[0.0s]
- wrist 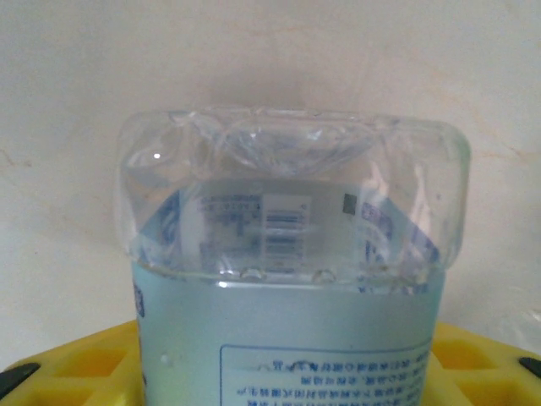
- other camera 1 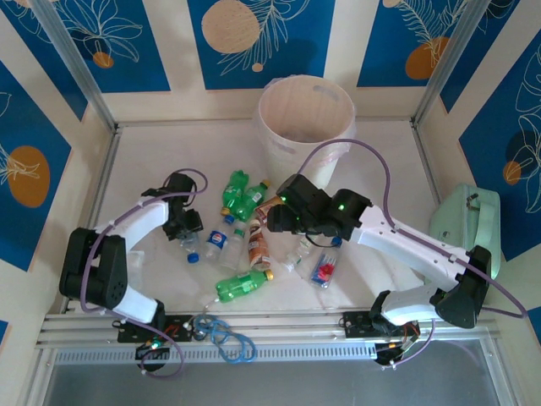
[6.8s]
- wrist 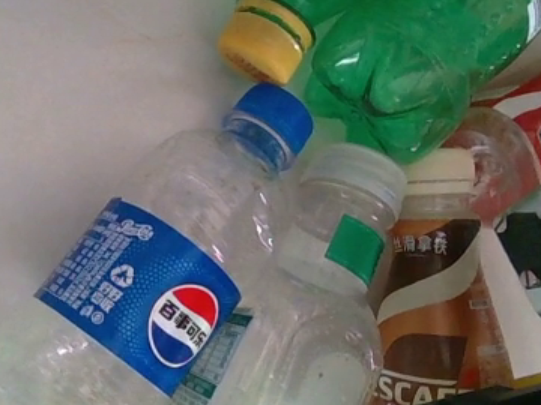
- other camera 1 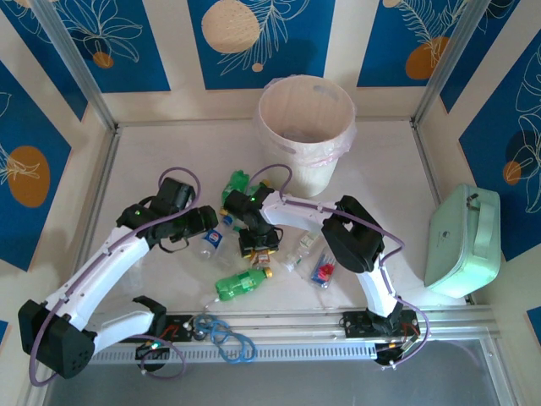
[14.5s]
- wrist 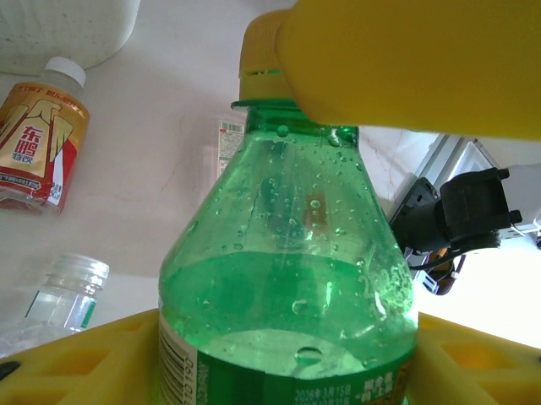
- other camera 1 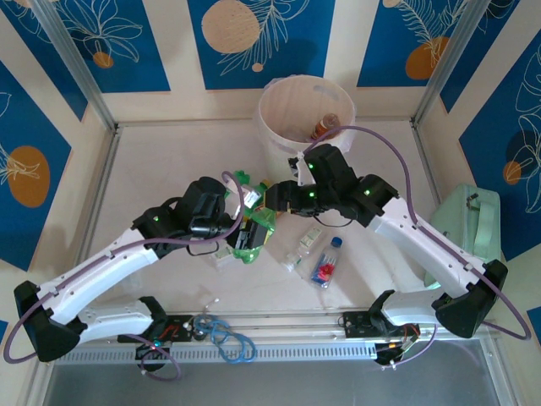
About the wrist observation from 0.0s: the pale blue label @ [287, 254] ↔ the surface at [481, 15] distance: 4.0 inches
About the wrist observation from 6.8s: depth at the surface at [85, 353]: 6.5 inches
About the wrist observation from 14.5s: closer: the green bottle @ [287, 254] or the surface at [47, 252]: The green bottle @ [287, 254]
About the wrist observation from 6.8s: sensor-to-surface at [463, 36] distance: 8.9 inches
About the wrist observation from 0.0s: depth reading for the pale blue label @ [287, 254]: 2.2 inches
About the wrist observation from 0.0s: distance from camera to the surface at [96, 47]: 3.9 inches
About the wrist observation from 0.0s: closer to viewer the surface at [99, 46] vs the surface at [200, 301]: The surface at [200, 301]
